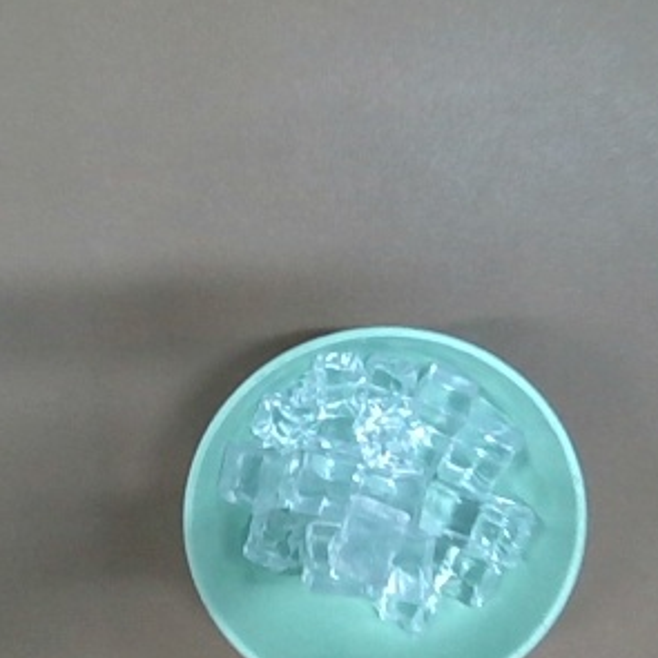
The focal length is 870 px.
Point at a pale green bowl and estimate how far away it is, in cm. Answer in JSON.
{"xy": [322, 645], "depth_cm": 31.5}
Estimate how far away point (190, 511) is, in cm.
28.5
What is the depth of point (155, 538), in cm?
34.5
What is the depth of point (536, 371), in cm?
33.1
